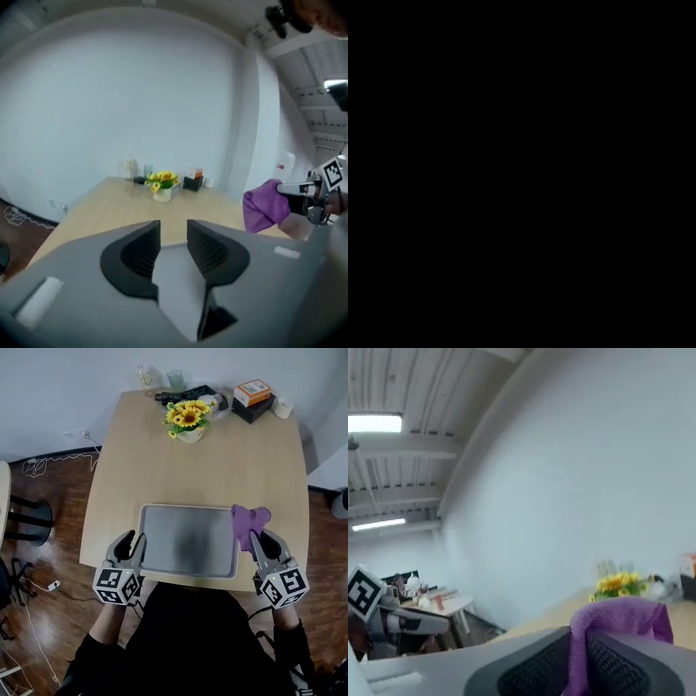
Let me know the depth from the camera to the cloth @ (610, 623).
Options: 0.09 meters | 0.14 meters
0.09 meters

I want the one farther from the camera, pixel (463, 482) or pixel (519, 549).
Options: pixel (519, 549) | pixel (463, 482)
pixel (463, 482)

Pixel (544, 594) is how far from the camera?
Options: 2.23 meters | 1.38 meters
1.38 meters

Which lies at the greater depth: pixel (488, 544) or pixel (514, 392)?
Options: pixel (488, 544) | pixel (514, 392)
pixel (488, 544)

